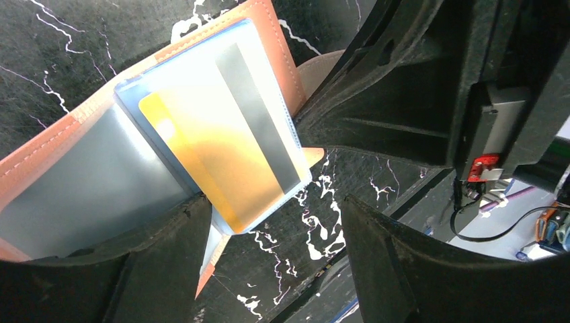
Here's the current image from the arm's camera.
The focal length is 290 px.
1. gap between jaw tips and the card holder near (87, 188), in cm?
8.2
